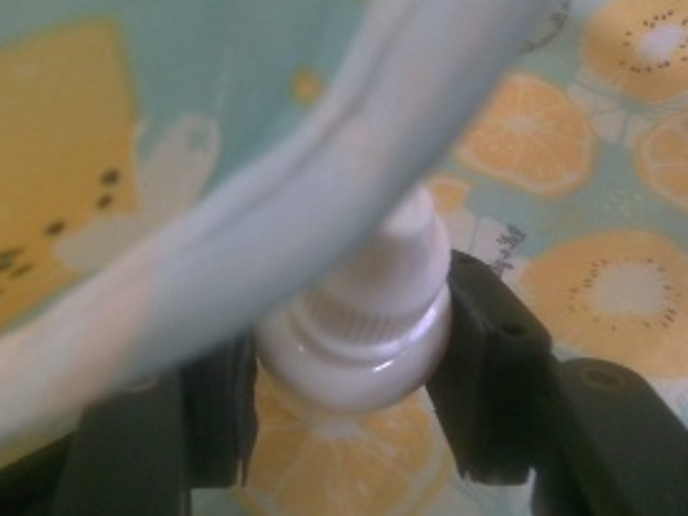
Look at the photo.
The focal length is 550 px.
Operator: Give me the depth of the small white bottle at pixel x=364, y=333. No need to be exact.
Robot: 3 inches
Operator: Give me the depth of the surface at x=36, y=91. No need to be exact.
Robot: 5 inches
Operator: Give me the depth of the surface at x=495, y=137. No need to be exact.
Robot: 7 inches
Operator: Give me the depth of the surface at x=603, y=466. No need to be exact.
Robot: 2 inches
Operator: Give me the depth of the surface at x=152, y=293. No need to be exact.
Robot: 4 inches
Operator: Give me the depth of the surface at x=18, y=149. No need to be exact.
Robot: 5 inches
